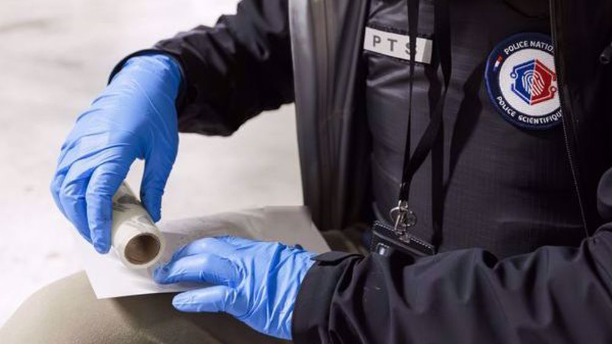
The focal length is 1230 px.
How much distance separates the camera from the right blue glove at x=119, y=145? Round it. 4 feet
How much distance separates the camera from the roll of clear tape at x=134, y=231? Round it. 4 feet
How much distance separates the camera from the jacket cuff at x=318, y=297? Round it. 4 feet
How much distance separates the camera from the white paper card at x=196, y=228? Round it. 5 feet
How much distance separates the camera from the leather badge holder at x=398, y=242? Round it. 4 feet
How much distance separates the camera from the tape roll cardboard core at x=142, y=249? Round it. 4 feet
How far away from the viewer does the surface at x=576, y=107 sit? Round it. 4 feet
